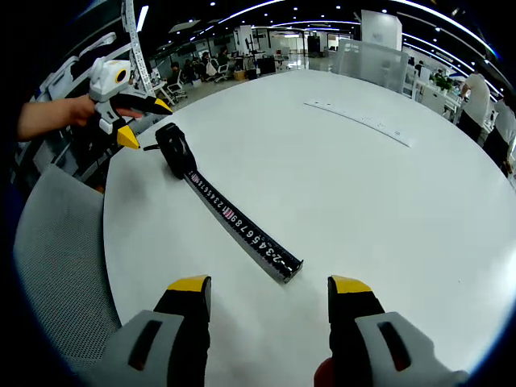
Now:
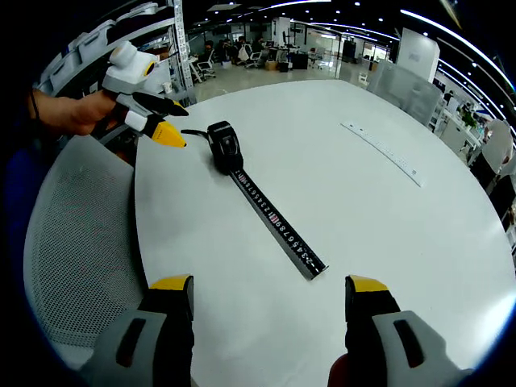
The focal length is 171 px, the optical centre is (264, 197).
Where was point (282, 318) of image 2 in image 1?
[255, 337]
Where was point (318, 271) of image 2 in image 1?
[292, 270]
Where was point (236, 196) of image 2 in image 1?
[191, 197]
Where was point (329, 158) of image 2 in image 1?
[293, 137]
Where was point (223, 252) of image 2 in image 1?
[178, 262]
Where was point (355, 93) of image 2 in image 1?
[321, 75]
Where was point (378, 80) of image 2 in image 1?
[342, 58]
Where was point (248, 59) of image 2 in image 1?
[216, 73]
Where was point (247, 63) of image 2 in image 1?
[216, 77]
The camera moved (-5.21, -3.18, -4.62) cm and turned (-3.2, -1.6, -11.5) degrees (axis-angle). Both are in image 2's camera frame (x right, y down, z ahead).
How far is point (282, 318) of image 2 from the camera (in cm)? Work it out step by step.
Match in image 1: (255, 337)
Lens distortion: too large to triangulate
Estimated depth: about 17.3 cm
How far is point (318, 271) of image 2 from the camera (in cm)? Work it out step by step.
Match in image 1: (292, 270)
Lens distortion: too large to triangulate
Estimated depth: about 19.1 cm
